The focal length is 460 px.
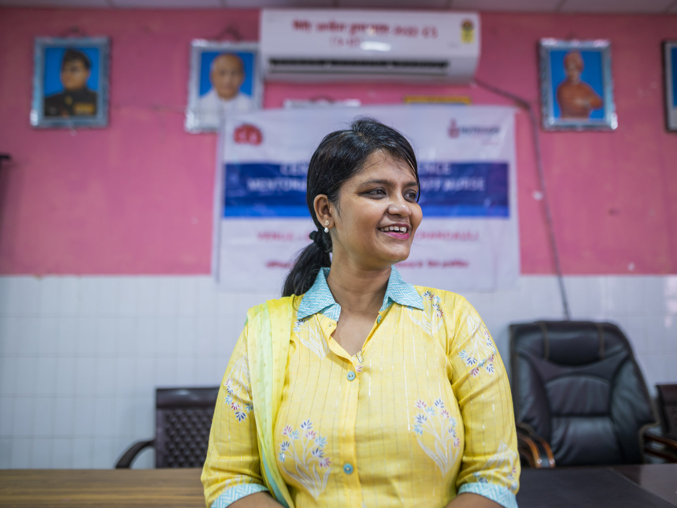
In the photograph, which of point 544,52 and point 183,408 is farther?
point 544,52

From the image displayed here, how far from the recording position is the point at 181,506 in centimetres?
122

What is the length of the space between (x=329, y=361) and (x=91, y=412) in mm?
2360

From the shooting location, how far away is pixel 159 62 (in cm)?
298

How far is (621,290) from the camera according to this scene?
283 cm

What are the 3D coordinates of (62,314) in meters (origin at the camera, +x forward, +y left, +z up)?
(2.84, 1.68, -0.37)

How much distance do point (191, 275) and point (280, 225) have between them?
63 cm

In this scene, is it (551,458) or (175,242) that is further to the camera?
(175,242)

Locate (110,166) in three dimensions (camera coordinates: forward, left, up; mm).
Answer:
(2936, 1441, 553)

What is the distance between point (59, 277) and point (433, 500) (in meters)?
2.74

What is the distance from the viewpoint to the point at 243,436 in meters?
1.04

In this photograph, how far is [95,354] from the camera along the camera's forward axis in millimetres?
2819

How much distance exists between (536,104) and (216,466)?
2.84 m

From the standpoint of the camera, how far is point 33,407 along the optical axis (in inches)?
110

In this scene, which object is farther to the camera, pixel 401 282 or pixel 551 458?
pixel 551 458

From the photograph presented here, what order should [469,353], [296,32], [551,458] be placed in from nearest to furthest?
[469,353]
[551,458]
[296,32]

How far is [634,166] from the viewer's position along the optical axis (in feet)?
9.53

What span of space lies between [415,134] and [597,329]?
1.53 meters

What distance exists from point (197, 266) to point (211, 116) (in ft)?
3.13

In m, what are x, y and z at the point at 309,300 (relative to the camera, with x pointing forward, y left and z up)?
(1.20, 0.07, -0.12)

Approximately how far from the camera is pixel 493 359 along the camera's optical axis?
3.42 ft

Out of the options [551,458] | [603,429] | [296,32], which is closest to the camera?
[551,458]

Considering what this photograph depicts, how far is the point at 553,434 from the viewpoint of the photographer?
2341 mm
